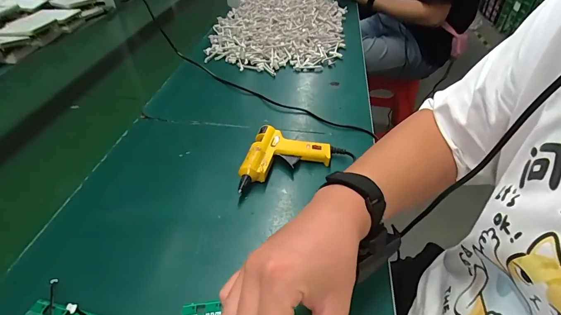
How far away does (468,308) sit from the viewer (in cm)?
33.2

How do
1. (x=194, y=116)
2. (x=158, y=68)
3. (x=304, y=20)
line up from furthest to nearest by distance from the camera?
1. (x=158, y=68)
2. (x=304, y=20)
3. (x=194, y=116)

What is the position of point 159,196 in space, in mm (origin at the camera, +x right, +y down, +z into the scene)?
(-173, 55, 463)

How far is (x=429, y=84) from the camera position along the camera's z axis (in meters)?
1.473

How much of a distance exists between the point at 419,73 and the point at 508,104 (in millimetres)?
1110

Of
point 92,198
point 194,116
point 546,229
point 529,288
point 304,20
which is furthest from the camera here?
point 304,20

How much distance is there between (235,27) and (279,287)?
0.852 m

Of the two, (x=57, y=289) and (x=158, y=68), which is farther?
(x=158, y=68)

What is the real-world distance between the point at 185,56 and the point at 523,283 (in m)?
0.727

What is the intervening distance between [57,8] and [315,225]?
1175 mm

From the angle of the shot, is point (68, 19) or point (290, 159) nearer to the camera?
point (290, 159)

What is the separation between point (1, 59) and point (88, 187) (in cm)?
59.9

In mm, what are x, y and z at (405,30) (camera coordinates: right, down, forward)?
(464, -470, 1197)

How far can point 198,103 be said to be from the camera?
2.121 ft

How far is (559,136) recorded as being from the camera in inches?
9.33

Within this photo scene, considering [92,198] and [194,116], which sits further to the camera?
[194,116]

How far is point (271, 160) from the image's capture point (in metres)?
0.495

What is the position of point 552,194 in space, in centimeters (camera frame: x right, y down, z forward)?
(19.6, 2.6, 23.3)

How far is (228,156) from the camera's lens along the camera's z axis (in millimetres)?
532

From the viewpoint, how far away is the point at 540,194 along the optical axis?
0.798 ft

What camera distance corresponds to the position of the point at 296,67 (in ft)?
2.527

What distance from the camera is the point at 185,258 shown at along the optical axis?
387 mm

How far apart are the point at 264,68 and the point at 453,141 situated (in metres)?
0.490
